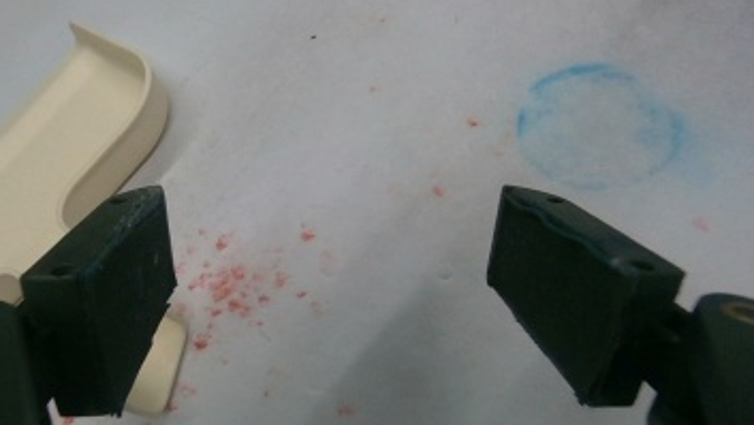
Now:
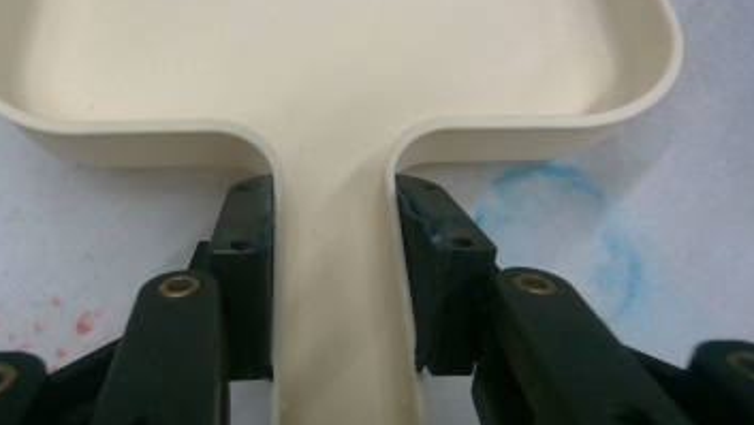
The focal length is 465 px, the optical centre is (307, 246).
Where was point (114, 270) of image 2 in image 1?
[241, 205]
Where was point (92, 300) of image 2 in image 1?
[227, 227]
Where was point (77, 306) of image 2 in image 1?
[217, 233]
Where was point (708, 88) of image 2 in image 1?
out of view
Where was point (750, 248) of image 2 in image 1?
out of view
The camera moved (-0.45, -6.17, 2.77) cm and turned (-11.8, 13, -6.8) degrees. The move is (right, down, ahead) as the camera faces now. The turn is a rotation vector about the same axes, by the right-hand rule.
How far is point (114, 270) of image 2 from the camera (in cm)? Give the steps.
Same point in image 1: (241, 205)
Lens distortion: small
Corrected for the turn = (241, 205) rotated by (11.8, -13, 6.8) degrees = (134, 84)
Shift in y = 84 - 270 = -186 px
Pixels from centre = 84 - 246 = -162 px
Depth = (focal length * move down - pixels from centre * move ahead) / shift = (465 * (-6.17) - (-162) * 2.77) / (-186) = (-2869.05 - (-448.74)) / (-186) = -2420.31 / (-186) = 13.0 cm
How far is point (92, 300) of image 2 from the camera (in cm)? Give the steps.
Same point in image 1: (227, 227)
Lens distortion: small
Corrected for the turn = (227, 227) rotated by (11.8, -13, 6.8) degrees = (116, 107)
Shift in y = 107 - 300 = -193 px
Pixels from centre = 107 - 246 = -139 px
Depth = (focal length * move down - pixels from centre * move ahead) / shift = (465 * (-6.17) - (-139) * 2.77) / (-193) = (-2869.05 - (-385.03)) / (-193) = -2484.02 / (-193) = 12.9 cm
